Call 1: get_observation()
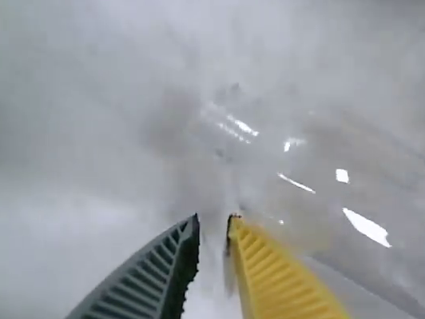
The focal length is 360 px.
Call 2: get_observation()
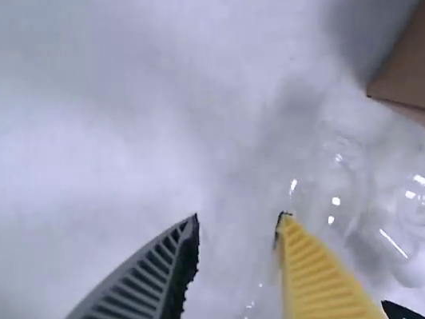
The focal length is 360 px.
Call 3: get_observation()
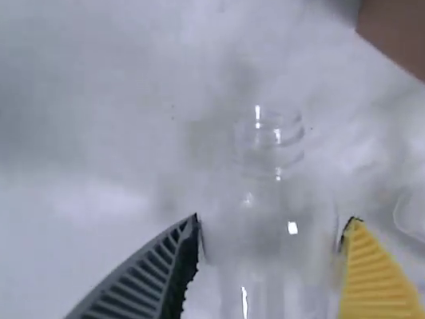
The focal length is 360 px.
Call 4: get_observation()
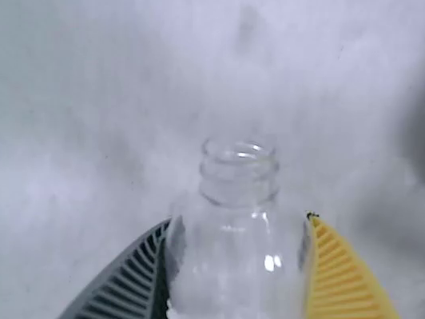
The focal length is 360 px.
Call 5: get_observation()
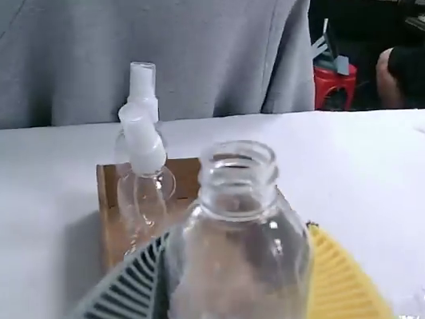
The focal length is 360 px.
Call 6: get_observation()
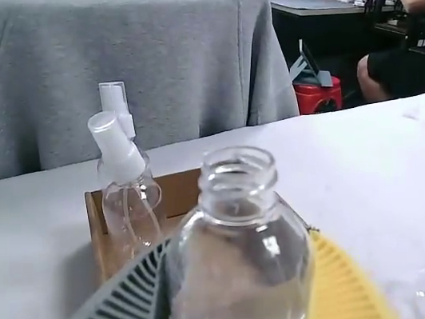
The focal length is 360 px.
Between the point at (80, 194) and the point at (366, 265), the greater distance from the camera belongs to the point at (80, 194).
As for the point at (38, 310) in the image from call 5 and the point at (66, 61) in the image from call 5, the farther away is the point at (66, 61) in the image from call 5.
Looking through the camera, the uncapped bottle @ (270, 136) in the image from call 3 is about 12 cm away.
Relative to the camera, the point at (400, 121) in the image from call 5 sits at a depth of 67 cm.
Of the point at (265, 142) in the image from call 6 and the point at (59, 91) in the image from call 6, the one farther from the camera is the point at (265, 142) in the image from call 6.
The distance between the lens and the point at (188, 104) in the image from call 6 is 58 cm.
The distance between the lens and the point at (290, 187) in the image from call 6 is 48 cm.
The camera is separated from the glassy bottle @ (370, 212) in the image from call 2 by 18 cm.
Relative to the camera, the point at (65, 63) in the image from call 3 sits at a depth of 11 cm.
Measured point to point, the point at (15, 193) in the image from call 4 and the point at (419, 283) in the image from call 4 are 18 cm apart.
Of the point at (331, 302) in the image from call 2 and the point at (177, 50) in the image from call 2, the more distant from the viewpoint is the point at (177, 50) in the image from call 2.
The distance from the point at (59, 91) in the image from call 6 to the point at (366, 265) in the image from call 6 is 43 cm.
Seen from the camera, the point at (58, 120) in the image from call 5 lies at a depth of 52 cm.
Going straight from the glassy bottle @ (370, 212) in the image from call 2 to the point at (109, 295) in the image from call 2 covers 14 cm.
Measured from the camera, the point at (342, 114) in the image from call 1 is 12 cm away.
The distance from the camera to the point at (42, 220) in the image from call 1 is 14 cm.
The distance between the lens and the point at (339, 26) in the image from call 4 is 14 cm.
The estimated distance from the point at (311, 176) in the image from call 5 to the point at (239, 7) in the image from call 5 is 25 cm.
